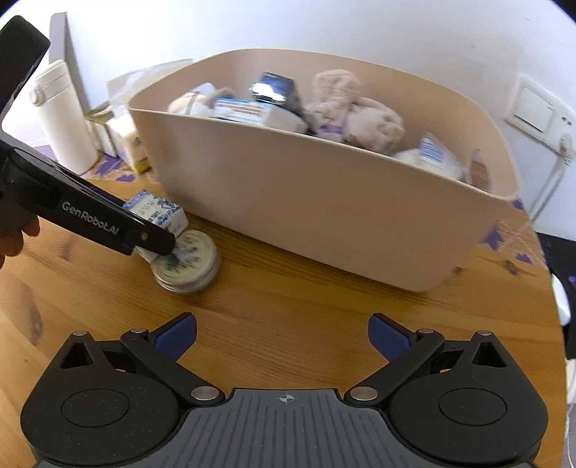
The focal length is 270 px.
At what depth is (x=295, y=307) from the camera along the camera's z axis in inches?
7.47

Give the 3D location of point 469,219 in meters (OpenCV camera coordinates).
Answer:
(0.092, -0.017, 0.117)

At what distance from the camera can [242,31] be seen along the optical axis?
274 mm

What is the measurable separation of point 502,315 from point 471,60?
0.305 m

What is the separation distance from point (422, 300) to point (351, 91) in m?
0.195

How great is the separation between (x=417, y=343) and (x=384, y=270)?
4.09 inches

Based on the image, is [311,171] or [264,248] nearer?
[311,171]

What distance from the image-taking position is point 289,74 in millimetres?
265

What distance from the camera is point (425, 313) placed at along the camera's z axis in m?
0.183

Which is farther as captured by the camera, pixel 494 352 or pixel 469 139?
pixel 469 139

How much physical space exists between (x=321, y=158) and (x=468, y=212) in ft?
0.263

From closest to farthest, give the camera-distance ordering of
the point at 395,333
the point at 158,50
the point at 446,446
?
the point at 446,446 → the point at 395,333 → the point at 158,50

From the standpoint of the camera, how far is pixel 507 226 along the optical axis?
0.754 feet

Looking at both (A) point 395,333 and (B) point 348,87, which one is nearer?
(A) point 395,333

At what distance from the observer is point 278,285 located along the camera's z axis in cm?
20.0

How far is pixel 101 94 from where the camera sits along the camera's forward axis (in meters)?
0.378

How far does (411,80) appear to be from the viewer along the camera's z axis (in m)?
0.217

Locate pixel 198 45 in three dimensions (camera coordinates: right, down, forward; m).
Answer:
(-0.145, -0.315, 0.298)

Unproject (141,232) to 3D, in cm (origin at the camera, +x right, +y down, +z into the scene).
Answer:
(-10.1, -1.4, 15.8)

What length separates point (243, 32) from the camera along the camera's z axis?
0.907ft

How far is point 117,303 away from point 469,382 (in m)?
0.236

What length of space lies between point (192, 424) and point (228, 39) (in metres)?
0.426

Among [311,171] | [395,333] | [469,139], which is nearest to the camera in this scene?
[395,333]
